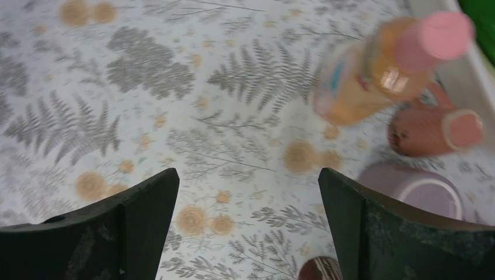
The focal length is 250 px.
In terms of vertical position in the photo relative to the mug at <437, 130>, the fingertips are further down.
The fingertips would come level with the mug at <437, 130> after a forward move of 101 mm.
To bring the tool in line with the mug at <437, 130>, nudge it right.
